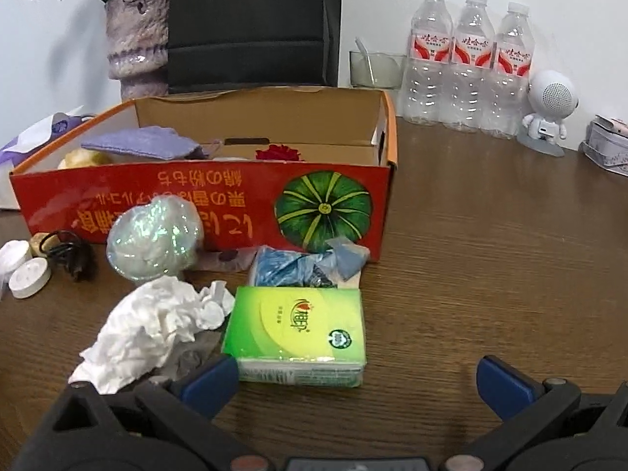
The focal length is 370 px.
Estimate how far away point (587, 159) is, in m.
0.521
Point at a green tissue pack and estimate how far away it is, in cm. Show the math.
Position in the image: (298, 335)
Opposite edges: (226, 331), (365, 337)
Span in the image = sqrt((365 - 226)**2 + (337 - 331)**2) = 139 px
Real span ~ 6.8 cm
Distance = focal length * real span / span in the image = 370 * 6.8 / 139 = 18.1 cm
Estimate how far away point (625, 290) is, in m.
0.243
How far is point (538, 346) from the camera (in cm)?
19.6
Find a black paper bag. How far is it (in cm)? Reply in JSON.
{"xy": [254, 5], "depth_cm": 39.5}
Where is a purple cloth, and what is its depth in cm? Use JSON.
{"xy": [146, 143], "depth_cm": 26.9}
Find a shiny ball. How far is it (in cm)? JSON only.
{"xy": [153, 239], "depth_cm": 17.7}
